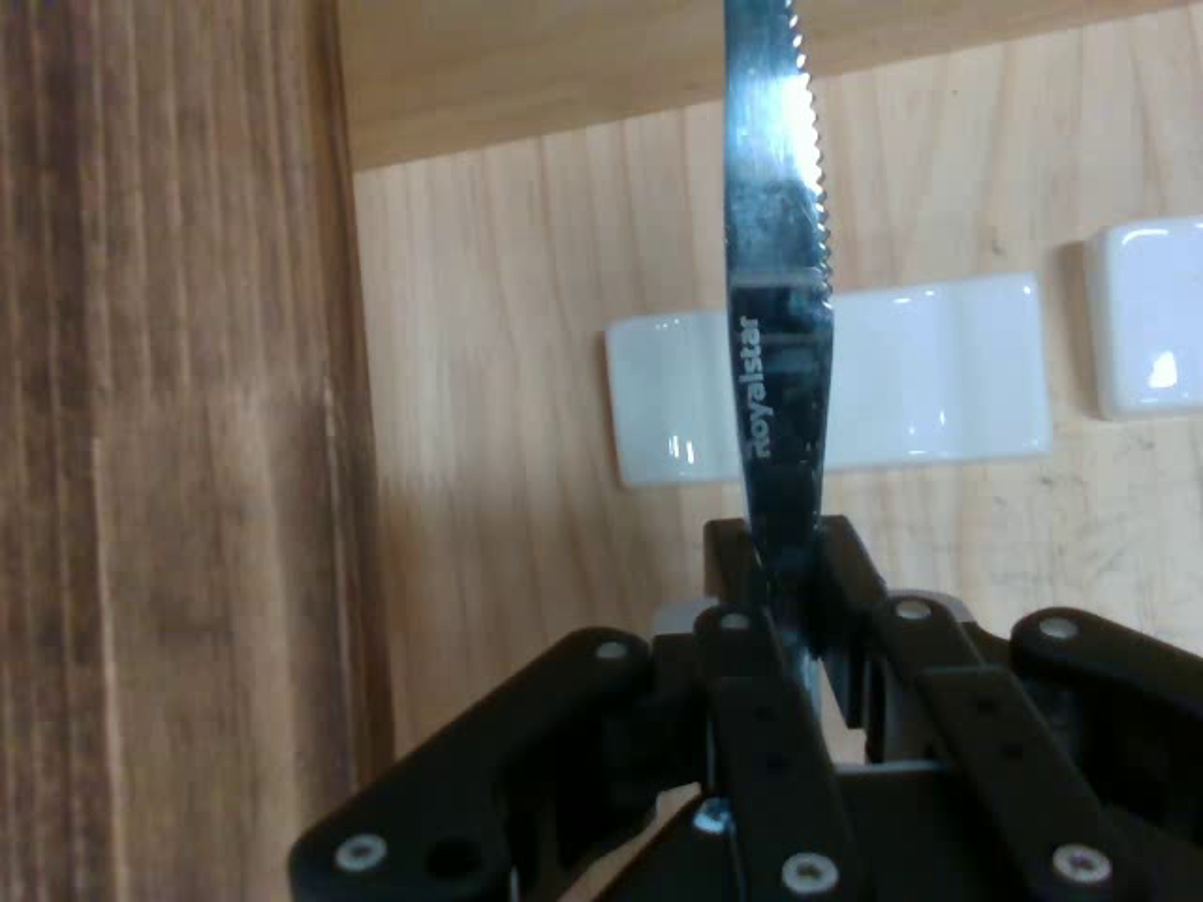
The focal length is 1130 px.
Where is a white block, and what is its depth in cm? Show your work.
Position in the image: (1141, 264)
Edges: (1144, 222), (1144, 416)
Size in the image = 416 - 222 = 194 px
True size ~ 4.4 cm
Distance = focal length * true size / size in the image = 1130 * 4.4 / 194 = 25.6 cm
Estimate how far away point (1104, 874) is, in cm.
9.0
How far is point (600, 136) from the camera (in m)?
0.311
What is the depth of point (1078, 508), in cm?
27.4
